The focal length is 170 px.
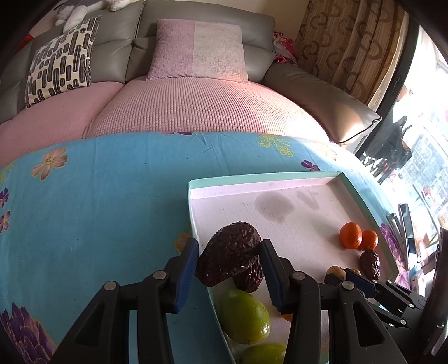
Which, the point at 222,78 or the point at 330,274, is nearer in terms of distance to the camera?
the point at 330,274

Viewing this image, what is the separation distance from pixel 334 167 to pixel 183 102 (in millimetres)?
396

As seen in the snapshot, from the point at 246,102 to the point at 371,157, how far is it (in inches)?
51.42

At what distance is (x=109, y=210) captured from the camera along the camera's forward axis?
0.166 meters

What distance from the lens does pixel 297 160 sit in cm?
31.5

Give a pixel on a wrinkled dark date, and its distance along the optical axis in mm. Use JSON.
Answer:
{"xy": [227, 260], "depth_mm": 114}

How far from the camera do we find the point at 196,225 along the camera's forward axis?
7.16 inches

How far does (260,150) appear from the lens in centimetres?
29.9

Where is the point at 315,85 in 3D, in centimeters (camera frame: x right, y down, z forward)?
(39.2, -49.7, 56.8)

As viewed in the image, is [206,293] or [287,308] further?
[206,293]

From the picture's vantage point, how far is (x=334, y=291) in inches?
2.59

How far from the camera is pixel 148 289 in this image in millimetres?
66

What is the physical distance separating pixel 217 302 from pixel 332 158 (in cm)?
41.2

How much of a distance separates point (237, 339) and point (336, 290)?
0.273ft

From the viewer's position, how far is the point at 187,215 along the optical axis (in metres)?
0.191

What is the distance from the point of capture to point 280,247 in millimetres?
187

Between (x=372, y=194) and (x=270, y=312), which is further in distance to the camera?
(x=372, y=194)

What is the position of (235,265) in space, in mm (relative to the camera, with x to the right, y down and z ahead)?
(6, 48, 115)
